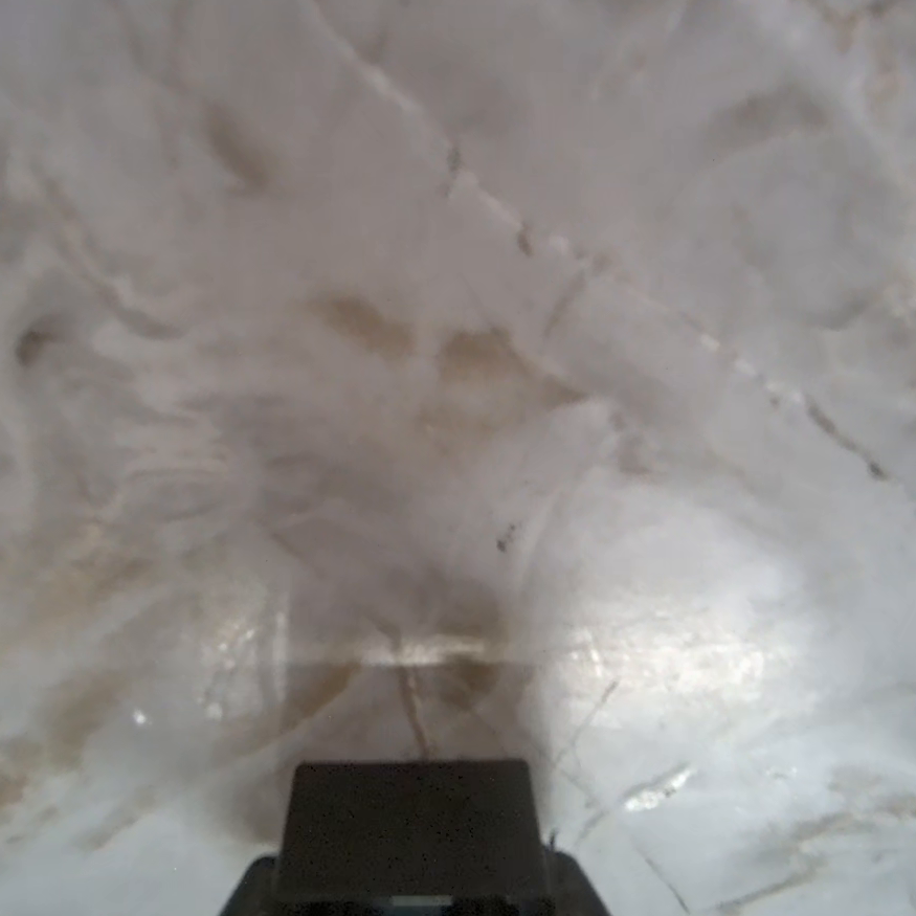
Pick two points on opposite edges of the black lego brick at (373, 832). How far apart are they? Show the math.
True span ≈ 3.0 cm
Edge pixels: (284, 834), (537, 829)
Span in pixels = √((537 - 284)² + (834 - 829)²) = 253 px
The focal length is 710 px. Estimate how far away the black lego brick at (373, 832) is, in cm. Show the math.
Distance from the camera = focal length × true span / span in pixels = 710 × 3.0 / 253 = 8.4 cm
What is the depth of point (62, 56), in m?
0.06
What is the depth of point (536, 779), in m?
0.10
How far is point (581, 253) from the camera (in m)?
0.07
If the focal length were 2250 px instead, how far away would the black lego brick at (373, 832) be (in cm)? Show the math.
Distance from the camera = focal length × true span / span in pixels = 2250 × 3.0 / 253 = 26.7 cm
